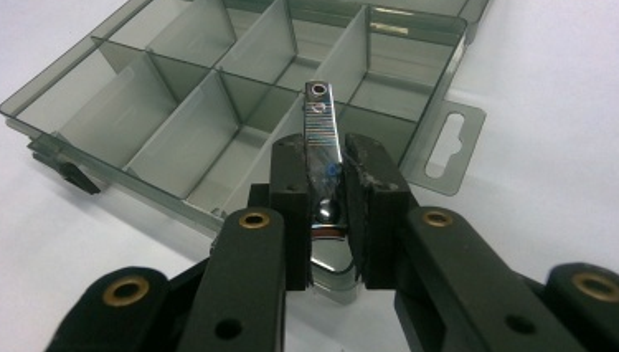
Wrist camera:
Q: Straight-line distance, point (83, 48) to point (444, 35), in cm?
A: 20 centimeters
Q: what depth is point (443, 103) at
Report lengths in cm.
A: 15 centimeters
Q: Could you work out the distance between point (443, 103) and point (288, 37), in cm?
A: 11 centimeters
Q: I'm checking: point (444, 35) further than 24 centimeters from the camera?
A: no
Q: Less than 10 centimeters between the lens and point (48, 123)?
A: no
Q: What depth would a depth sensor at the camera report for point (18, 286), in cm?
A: 16 centimeters
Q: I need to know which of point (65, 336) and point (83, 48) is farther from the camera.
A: point (83, 48)
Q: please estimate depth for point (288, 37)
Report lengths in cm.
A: 21 centimeters
